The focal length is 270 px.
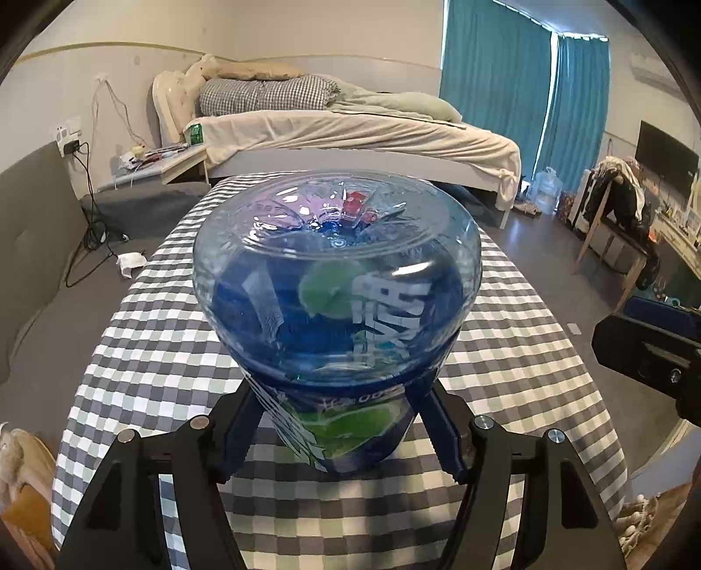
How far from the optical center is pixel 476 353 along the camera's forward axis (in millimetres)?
165

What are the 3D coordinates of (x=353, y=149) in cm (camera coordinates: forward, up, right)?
(121.5, 75.8, 6.8)

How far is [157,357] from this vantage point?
5.80 inches

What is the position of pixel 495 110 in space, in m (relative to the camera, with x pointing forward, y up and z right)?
(2.113, 2.149, 1.758)

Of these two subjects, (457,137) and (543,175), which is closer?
(457,137)

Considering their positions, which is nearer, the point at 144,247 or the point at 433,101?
the point at 144,247

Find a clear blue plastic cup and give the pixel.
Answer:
[337,281]

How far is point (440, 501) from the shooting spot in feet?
0.312

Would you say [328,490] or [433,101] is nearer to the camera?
[328,490]

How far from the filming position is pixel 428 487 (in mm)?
101

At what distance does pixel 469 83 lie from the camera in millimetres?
1953

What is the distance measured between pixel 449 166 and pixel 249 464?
1542 millimetres

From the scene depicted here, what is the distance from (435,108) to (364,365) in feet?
6.906

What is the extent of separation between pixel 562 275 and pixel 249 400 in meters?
1.781

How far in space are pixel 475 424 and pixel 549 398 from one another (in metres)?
0.121

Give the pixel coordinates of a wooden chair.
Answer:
[613,228]

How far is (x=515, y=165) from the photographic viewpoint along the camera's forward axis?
47.32 inches

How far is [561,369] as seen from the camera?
15.0cm

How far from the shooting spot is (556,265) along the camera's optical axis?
1296 mm
